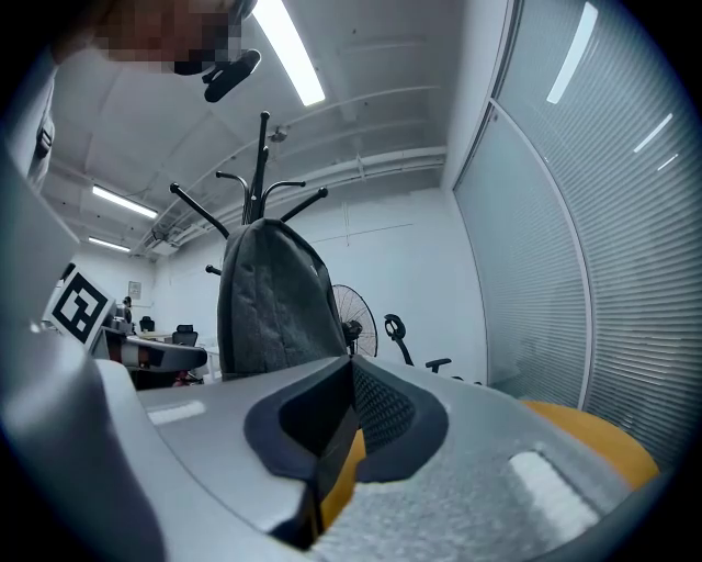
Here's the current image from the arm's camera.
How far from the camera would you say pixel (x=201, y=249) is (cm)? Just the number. 260.1
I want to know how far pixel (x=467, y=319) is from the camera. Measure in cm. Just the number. 140.1
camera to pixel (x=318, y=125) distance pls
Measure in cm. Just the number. 160.7
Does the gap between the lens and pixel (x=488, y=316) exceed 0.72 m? yes
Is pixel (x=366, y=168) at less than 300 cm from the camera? yes
